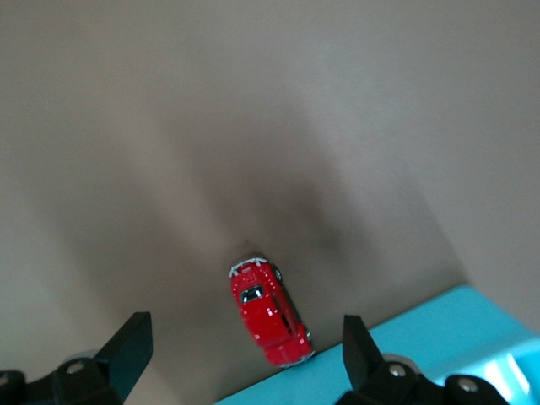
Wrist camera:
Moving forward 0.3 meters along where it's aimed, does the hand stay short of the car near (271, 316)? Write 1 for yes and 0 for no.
0
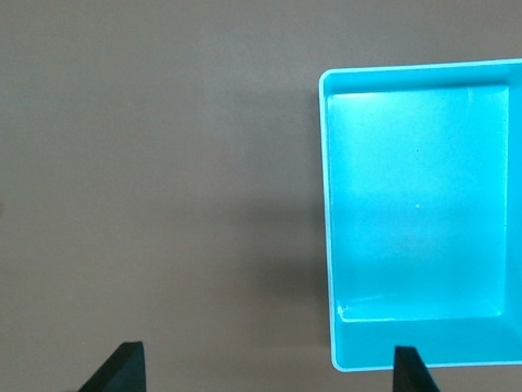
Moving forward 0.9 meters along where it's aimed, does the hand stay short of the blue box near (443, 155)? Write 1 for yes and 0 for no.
0
